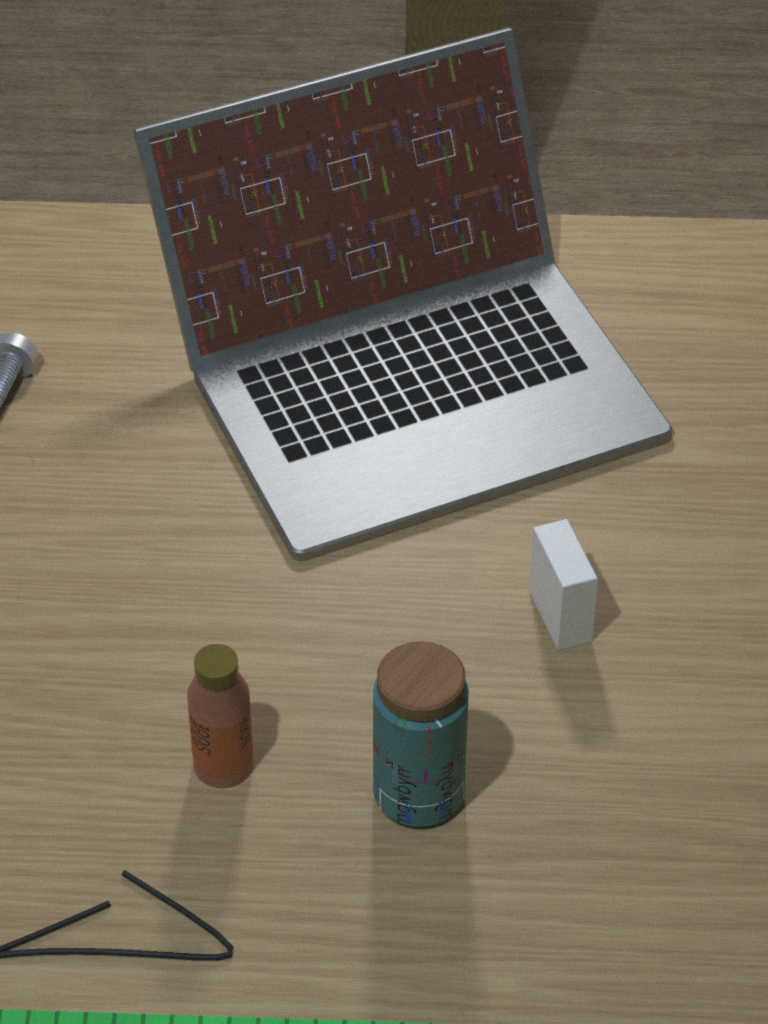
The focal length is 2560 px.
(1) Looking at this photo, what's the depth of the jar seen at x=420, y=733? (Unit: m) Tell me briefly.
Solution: 1.71 meters, roughly.
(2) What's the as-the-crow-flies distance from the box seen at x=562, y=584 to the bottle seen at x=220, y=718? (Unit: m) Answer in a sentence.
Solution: The distance is about 0.27 meters.
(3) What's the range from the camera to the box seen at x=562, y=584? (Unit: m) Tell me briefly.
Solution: Roughly 1.85 meters.
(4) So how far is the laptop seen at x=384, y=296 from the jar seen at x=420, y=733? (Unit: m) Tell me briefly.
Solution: 0.53 meters or so.
